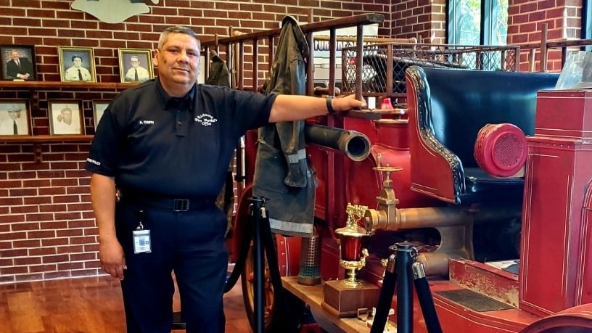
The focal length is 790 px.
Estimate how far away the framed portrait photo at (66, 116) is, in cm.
623.0
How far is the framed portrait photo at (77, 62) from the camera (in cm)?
621.1
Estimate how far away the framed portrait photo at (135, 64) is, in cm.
638.3
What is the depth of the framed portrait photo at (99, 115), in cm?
632.0
